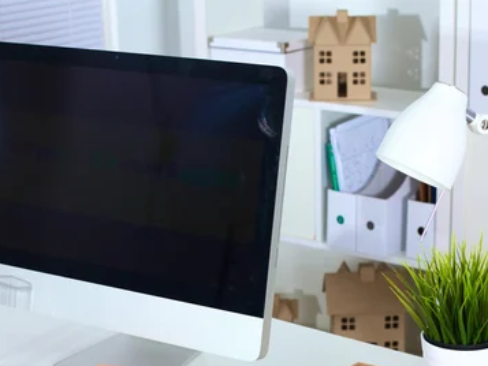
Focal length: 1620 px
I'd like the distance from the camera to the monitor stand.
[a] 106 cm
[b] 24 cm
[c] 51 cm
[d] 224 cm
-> d
